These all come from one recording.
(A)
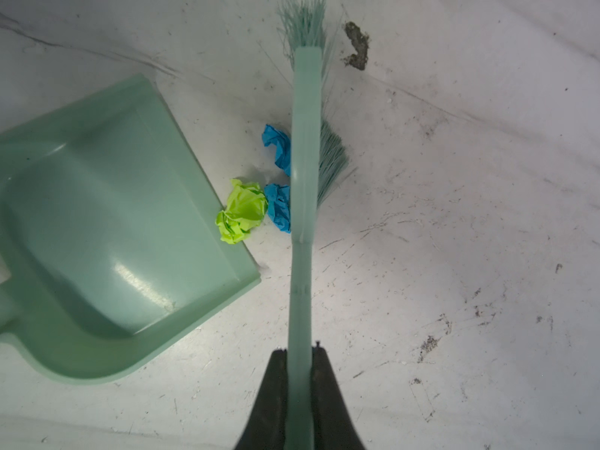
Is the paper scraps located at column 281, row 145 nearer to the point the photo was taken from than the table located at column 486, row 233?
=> Yes.
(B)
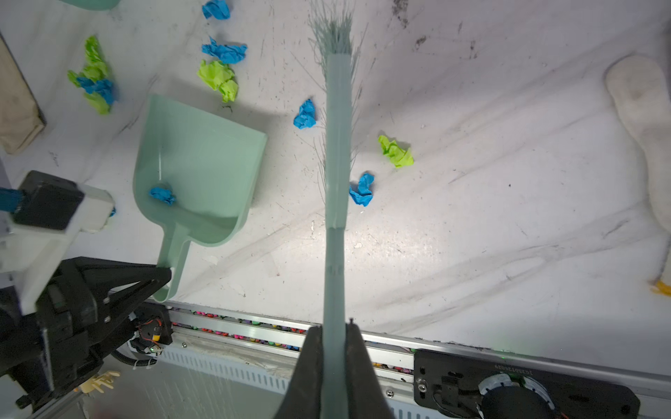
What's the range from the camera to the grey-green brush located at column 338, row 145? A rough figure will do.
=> Looks like 9cm.
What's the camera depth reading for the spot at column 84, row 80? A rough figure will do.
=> Around 32cm.
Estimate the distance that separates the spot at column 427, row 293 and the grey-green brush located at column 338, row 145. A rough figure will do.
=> Approximately 23cm.
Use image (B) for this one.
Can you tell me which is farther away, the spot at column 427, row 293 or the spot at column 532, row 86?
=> I'd go with the spot at column 427, row 293.
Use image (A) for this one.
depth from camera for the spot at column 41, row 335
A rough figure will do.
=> 15cm.
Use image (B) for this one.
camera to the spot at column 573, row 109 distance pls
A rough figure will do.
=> It's roughly 19cm from the lens.
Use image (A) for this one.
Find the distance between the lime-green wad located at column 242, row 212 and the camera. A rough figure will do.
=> 17cm from the camera.
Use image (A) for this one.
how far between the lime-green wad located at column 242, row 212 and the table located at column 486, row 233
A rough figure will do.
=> ~23cm
